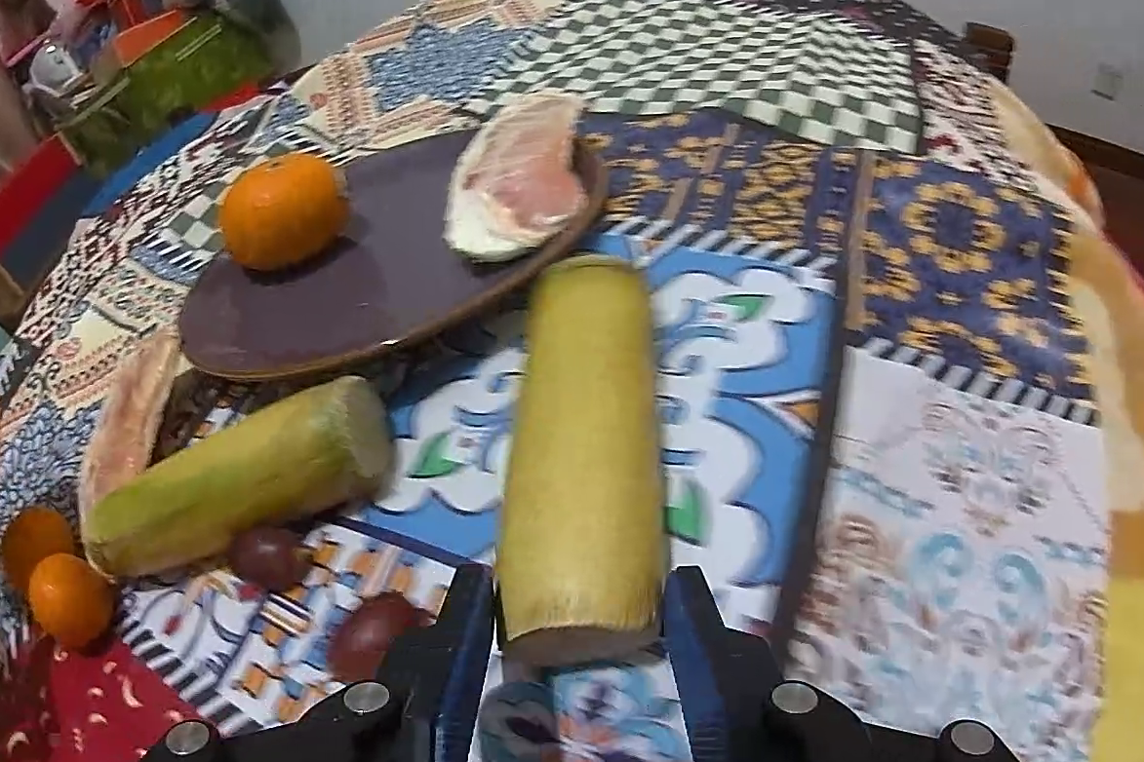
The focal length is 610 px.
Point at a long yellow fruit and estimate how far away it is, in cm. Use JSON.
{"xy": [582, 525], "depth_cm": 12.6}
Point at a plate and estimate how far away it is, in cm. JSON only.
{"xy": [387, 284], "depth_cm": 23.0}
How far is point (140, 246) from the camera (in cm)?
27.4
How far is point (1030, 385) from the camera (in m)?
0.16
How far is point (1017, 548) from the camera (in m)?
0.14
